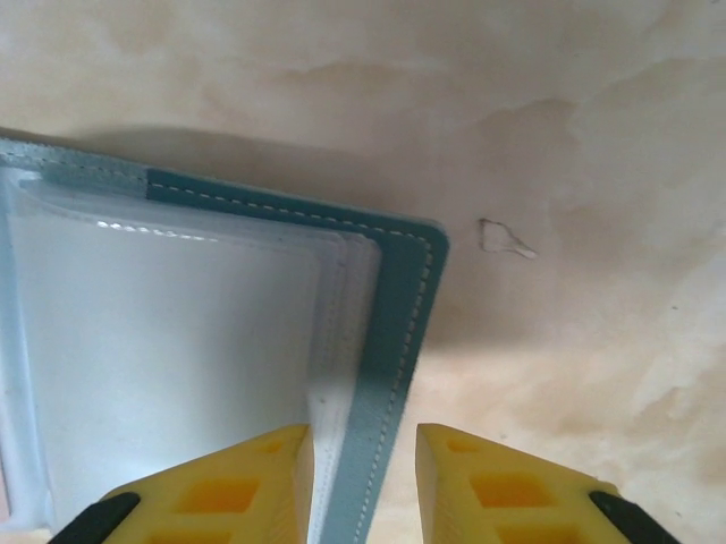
How much lateral travel brings the tool tip in line with the card holder at x=187, y=316?
(A) 0.038 metres to the right
(B) 0.038 metres to the left
(B)
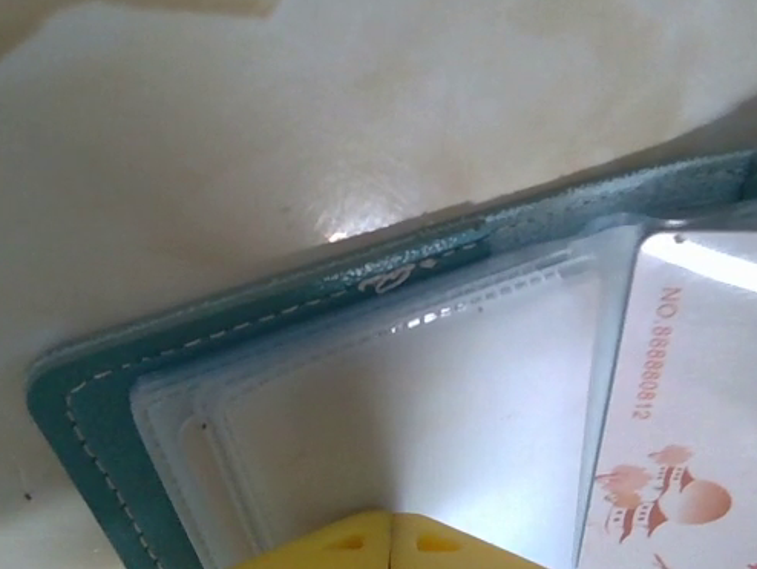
How much lateral travel brings the tool tip in line with the white VIP card at x=730, y=493?
(A) 0.062 metres to the left
(B) 0.062 metres to the right
(B)
